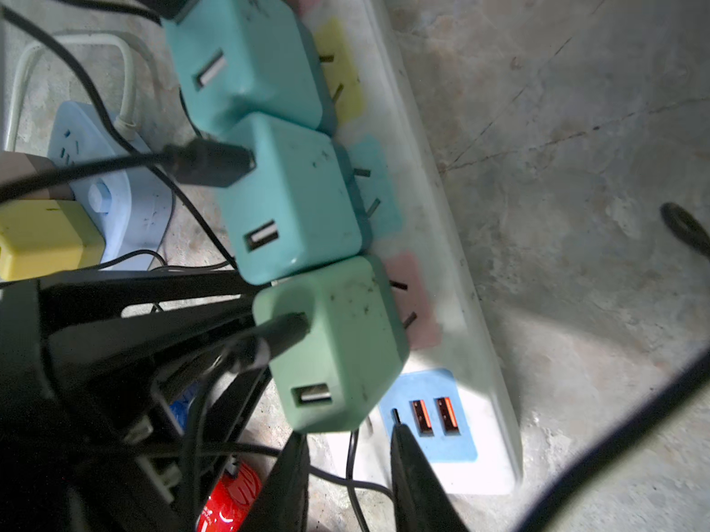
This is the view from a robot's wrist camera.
If the robot picked up the white power strip at pixel [444, 282], it would carry it to the yellow charger at pixel [43, 240] by moving it to the left in the frame.
As seen in the photo, from the gripper the blue socket hub at pixel [110, 197] is off to the left.
Left/right direction to push the green charger at pixel [335, 343] to the blue socket hub at pixel [110, 197]: left.
Judged by distance to the camera, the yellow charger at pixel [43, 240] versus the white power strip at pixel [444, 282] is farther.
the depth move for the blue socket hub at pixel [110, 197] to reach the white power strip at pixel [444, 282], relative to the camera, is closer
The depth of the blue socket hub at pixel [110, 197] relative to the green charger at pixel [335, 343], from the camera's perspective: farther.
In image terms, the vertical direction the blue socket hub at pixel [110, 197] must move to reach the white power strip at pixel [444, 282] is down.
Vertical direction in the photo, the green charger at pixel [335, 343] to the blue socket hub at pixel [110, 197]: up.
